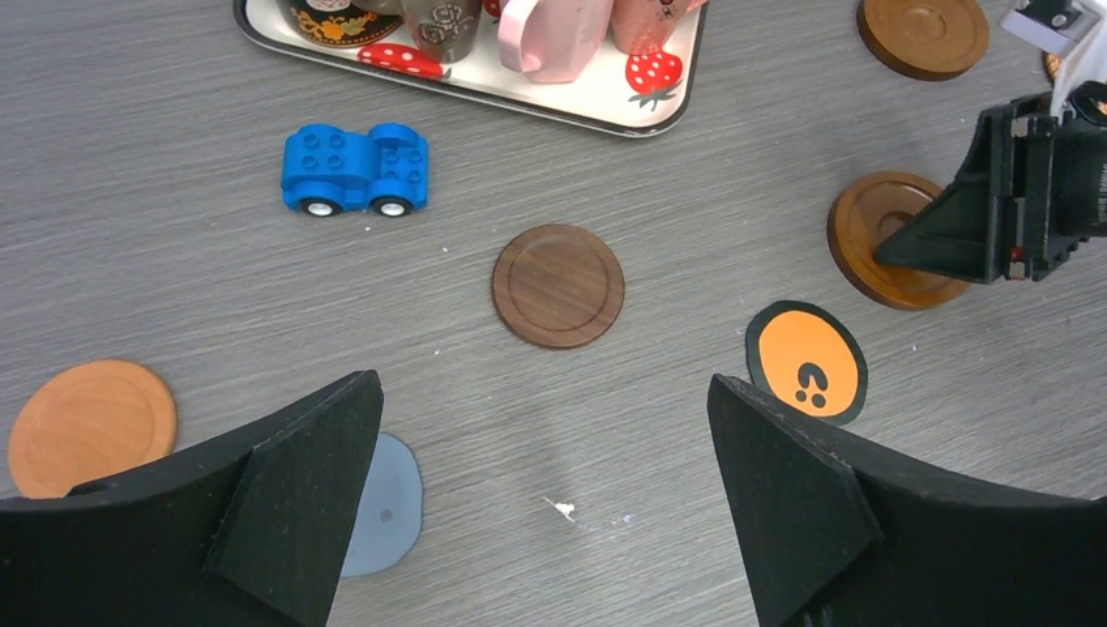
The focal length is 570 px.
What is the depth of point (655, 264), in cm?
39.8
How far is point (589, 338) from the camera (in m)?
0.372
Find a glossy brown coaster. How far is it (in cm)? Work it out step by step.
Position in the image: (559, 286)
Opposite edges: (492, 286), (623, 286)
Apparent span = 623 − 492 = 131 px
Actual span ≈ 8.9 cm
Distance = focal length × actual span ÷ apparent span = 570 × 8.9 ÷ 131 = 38.7 cm
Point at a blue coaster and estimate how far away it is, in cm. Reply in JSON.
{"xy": [389, 510], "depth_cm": 33.4}
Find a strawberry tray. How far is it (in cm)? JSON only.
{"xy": [624, 98], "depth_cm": 43.6}
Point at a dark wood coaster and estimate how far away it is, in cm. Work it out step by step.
Position in the image: (928, 38)
Opposite edges: (863, 40), (988, 40)
Apparent span = 988 − 863 = 125 px
Actual span ≈ 10.7 cm
Distance = focal length × actual span ÷ apparent span = 570 × 10.7 ÷ 125 = 48.8 cm
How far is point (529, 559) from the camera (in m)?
0.333
